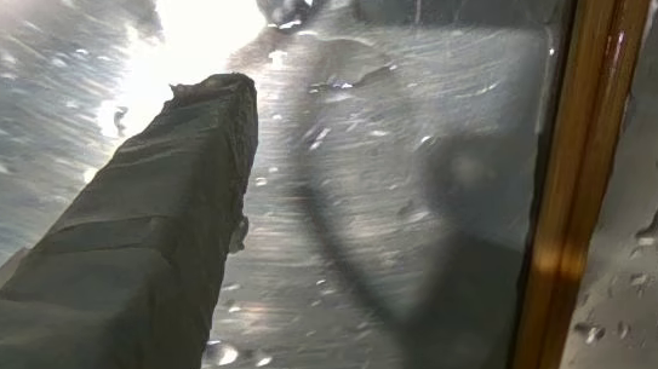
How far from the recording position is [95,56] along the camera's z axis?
184mm

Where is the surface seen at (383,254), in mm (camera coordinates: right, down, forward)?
(15, 19, 213)

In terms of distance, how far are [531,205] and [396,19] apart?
0.062 metres

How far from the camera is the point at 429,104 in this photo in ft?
0.594

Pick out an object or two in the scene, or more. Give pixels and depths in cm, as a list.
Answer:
- chopsticks [601, 56]: 16.4 cm

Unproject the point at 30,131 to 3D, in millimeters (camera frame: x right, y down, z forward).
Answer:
(-69, -13, 200)

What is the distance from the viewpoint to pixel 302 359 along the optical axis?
0.245 metres

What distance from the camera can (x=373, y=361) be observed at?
242 millimetres

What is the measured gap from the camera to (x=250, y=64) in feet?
0.593

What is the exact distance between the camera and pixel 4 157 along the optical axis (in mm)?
206

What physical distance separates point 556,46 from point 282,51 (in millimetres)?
61

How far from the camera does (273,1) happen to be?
0.170 meters

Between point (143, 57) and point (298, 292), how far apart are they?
80 mm

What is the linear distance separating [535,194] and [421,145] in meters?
0.033

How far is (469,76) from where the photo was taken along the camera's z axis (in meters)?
0.175
